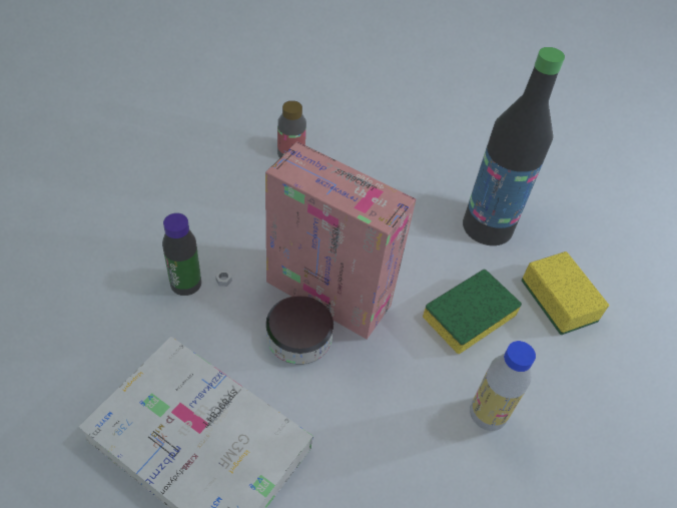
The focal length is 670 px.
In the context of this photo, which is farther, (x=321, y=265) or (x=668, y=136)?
(x=668, y=136)

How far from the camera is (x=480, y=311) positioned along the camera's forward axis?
88.1 centimetres

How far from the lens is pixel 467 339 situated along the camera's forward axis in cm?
85.3

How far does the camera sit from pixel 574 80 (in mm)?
1261

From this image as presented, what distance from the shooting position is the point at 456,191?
1.05 metres

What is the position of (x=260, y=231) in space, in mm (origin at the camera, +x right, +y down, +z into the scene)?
(-112, -32, 975)

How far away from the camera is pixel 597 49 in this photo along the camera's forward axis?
1.33 metres

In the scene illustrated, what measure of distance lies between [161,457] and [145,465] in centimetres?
1.8

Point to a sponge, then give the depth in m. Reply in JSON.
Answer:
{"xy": [564, 293], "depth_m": 0.894}

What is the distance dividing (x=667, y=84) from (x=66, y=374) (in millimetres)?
1148

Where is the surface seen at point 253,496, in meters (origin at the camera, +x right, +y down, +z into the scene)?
(-0.088, 0.253, 0.705)

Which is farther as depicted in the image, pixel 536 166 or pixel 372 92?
pixel 372 92

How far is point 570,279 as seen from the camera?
2.986 ft

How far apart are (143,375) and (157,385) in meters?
0.02

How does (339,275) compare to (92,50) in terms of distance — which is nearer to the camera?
(339,275)

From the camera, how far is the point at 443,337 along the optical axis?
0.88 meters

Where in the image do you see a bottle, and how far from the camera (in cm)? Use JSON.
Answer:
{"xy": [503, 387], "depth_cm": 73.2}

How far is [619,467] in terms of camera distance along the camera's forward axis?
792 millimetres

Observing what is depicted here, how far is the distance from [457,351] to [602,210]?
0.37 meters
